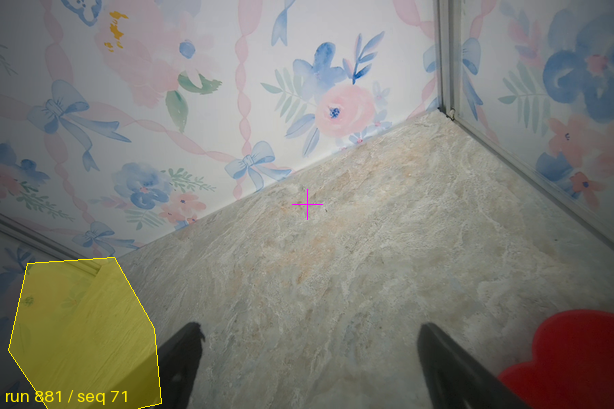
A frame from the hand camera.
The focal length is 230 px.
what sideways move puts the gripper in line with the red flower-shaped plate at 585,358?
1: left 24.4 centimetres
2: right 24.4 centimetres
2

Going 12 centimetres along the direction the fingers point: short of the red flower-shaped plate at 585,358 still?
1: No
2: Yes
1

